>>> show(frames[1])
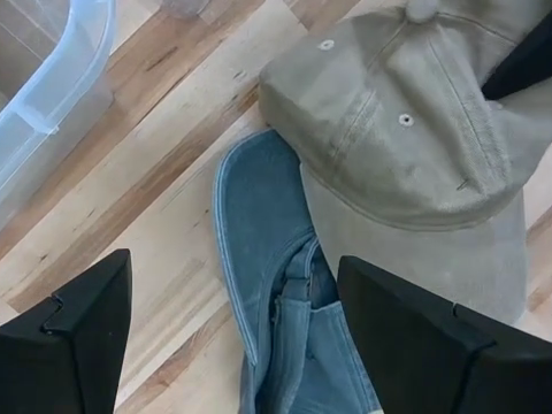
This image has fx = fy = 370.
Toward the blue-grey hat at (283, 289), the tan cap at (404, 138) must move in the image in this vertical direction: down.
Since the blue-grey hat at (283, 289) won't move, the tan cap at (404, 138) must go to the left in the image to meet it.
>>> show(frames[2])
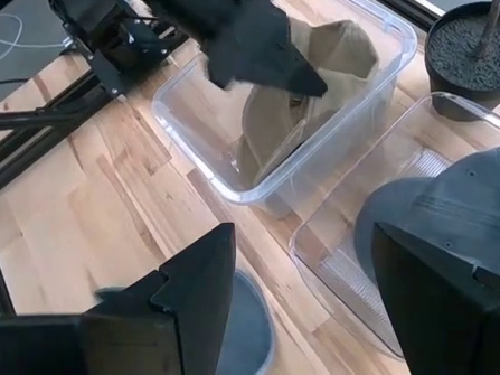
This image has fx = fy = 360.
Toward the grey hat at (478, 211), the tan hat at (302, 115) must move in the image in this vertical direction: down.
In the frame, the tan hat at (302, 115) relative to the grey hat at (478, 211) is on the left.
